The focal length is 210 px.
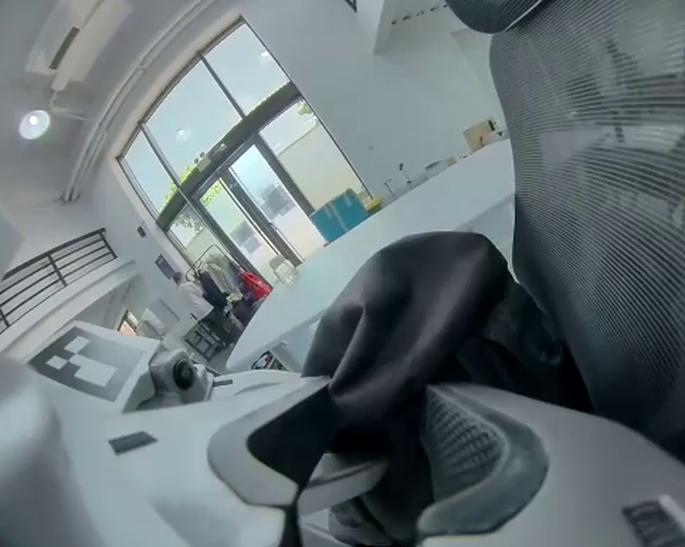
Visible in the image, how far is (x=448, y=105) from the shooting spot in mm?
2280

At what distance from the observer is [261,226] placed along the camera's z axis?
138.17 inches

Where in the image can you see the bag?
[394,367]

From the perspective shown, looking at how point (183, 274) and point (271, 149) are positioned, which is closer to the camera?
point (271, 149)

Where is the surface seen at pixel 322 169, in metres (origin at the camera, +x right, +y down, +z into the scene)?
(-0.332, -1.557, 3.053)

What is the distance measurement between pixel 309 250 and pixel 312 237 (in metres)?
0.23

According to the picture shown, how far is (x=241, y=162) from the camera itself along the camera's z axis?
3.08m

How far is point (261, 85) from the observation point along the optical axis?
2521 millimetres

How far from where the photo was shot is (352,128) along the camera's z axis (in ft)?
8.48

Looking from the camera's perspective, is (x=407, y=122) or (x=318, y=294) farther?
(x=407, y=122)

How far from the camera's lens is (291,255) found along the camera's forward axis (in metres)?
3.71

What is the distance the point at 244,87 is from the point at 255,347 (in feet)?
12.49

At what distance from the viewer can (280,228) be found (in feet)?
11.55

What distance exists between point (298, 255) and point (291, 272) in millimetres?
2962

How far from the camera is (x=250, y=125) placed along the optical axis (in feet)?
9.09

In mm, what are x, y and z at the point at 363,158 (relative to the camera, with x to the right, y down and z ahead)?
(256, -1606, 2746)

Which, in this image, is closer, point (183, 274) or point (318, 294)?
point (318, 294)

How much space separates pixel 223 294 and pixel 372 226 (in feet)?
11.46
